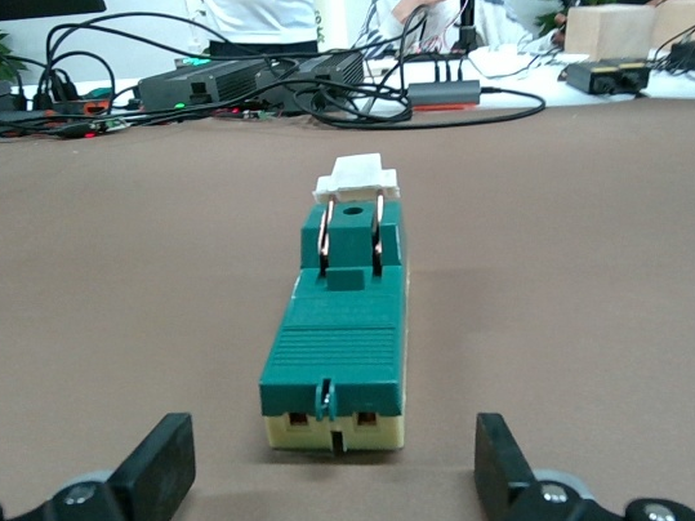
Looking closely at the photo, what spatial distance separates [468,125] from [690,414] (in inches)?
16.76

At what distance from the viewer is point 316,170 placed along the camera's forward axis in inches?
17.22

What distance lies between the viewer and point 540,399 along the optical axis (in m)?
0.170

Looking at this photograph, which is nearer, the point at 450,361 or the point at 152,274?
the point at 450,361

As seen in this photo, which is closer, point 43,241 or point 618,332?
point 618,332

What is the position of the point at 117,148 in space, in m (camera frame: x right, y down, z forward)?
(-0.262, -0.128, 0.585)

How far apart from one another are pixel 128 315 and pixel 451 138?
35.1 centimetres

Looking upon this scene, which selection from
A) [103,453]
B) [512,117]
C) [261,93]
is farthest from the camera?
[261,93]

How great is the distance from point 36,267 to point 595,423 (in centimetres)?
31.4

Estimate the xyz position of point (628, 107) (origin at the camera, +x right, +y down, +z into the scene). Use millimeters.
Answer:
(319, -174, 546)

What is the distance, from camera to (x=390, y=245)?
20.0 cm

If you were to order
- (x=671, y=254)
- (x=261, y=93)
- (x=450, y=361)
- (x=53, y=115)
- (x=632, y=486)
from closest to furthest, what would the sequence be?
(x=632, y=486) < (x=450, y=361) < (x=671, y=254) < (x=261, y=93) < (x=53, y=115)

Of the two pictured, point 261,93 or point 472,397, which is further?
point 261,93

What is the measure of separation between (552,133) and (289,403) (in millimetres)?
425

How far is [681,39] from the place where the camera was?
2.539 ft

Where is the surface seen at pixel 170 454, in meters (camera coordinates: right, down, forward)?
(-0.047, 0.052, 0.137)

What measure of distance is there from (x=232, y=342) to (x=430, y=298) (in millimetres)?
92

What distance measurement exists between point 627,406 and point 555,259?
0.106 m

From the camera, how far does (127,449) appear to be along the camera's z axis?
0.172 m

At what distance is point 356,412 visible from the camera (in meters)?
0.150

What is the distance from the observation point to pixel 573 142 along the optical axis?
0.442 meters

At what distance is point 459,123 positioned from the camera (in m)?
0.535

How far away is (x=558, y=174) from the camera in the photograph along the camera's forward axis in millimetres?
369
